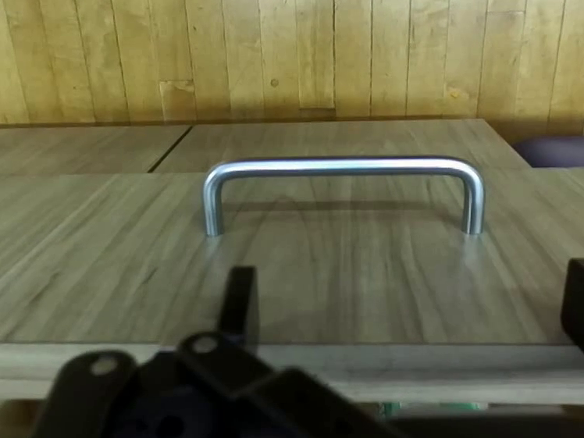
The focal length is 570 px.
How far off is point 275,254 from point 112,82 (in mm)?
822

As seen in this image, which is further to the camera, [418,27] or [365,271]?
[418,27]

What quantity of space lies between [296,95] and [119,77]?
0.291 m

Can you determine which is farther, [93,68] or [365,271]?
[93,68]

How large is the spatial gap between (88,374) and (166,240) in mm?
127

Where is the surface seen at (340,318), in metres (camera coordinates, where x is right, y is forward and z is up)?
(0.015, 0.173, -0.031)

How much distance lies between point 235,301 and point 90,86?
0.908 metres

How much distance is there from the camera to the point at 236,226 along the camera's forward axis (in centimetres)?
24.0

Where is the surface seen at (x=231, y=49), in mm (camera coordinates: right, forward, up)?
(-96, 914, 271)

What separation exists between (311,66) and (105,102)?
35.1cm

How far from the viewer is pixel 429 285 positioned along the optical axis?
0.621 ft

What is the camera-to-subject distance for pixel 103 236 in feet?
0.772

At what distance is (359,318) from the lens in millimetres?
174

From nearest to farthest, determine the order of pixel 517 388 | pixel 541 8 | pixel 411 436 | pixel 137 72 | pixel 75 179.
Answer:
1. pixel 411 436
2. pixel 517 388
3. pixel 75 179
4. pixel 541 8
5. pixel 137 72

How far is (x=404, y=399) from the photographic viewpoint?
16.5 centimetres

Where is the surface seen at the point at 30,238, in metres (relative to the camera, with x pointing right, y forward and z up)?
(-0.107, 0.236, -0.008)

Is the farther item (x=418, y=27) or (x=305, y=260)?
(x=418, y=27)

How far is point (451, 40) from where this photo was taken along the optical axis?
887 millimetres

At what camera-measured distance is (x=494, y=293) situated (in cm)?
18.2

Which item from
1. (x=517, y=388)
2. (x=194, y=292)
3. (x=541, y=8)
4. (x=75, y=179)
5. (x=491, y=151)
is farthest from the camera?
(x=541, y=8)

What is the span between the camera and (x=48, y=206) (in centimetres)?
26.8

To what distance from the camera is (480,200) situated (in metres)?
0.215

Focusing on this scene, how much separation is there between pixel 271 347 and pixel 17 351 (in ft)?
0.246
